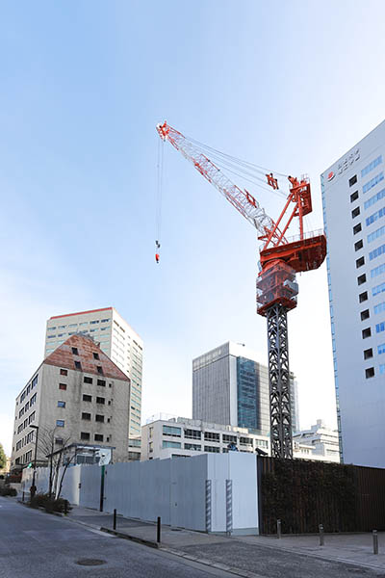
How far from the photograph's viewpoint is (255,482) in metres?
24.5

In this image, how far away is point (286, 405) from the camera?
68.8 metres

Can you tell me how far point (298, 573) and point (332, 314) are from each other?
216ft

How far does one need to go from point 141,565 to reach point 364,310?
62.4 m

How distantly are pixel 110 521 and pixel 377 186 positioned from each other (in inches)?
2408

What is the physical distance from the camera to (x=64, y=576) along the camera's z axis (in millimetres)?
12242

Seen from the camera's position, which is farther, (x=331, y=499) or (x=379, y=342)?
(x=379, y=342)

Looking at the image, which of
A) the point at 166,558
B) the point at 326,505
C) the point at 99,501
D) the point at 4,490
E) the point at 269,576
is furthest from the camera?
the point at 4,490

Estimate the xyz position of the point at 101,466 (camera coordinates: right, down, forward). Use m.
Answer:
(-7.15, 13.96, 37.88)

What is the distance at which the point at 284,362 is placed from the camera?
230ft

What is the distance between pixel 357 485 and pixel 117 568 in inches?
840

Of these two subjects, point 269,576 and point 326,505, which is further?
point 326,505

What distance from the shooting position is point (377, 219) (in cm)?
7012

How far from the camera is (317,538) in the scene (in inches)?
942

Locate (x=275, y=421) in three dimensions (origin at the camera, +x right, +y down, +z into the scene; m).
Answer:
(11.89, 18.91, 68.81)

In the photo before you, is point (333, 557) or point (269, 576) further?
point (333, 557)

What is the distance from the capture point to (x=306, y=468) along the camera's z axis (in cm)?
2700

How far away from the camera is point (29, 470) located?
6894 centimetres

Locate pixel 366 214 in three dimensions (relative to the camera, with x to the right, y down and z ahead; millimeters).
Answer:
(26195, -11247, 72625)

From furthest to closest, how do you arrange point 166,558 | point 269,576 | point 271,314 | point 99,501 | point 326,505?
point 271,314, point 99,501, point 326,505, point 166,558, point 269,576

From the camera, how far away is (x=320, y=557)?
1673 cm

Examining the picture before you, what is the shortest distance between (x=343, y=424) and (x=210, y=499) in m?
51.8

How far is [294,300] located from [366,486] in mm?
42988
